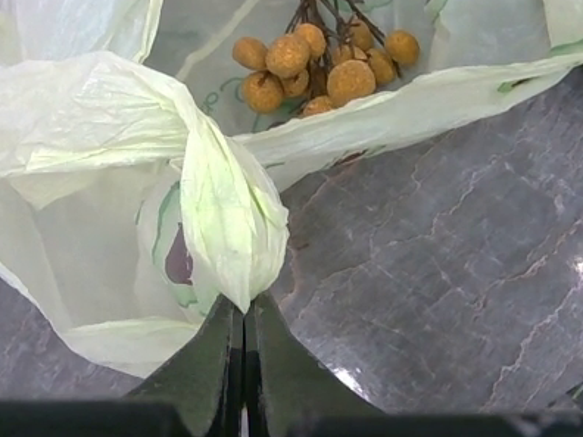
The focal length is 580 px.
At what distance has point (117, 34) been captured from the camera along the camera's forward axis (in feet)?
0.730

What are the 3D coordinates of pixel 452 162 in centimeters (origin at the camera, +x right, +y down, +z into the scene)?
(10.0, -3.5, 36.7)

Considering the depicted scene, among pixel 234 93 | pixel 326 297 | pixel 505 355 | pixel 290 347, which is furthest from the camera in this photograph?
pixel 234 93

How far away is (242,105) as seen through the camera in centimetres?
39.6

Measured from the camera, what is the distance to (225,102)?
15.83 inches

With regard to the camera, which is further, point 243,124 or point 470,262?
point 243,124

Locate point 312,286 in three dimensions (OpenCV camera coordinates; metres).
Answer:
(0.013, 0.043, 0.370)

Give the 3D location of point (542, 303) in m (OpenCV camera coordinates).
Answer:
(0.143, 0.049, 0.338)

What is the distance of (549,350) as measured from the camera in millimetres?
332

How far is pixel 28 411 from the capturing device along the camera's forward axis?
33 millimetres

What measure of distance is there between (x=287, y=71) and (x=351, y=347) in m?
0.170

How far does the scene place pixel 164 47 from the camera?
41.7 centimetres

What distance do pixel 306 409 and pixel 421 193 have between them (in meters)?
0.304

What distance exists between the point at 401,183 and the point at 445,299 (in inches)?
3.04

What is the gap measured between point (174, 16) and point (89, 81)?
28.6 centimetres

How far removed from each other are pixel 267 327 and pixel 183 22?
351 mm

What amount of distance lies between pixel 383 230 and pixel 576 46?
5.89 inches

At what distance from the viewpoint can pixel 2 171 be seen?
159mm

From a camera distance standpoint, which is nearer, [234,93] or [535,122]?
[535,122]

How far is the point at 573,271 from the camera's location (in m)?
0.339

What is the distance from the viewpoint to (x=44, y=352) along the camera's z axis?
40.2 centimetres

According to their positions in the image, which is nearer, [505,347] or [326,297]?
[505,347]

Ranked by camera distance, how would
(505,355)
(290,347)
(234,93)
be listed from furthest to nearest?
(234,93) > (505,355) > (290,347)
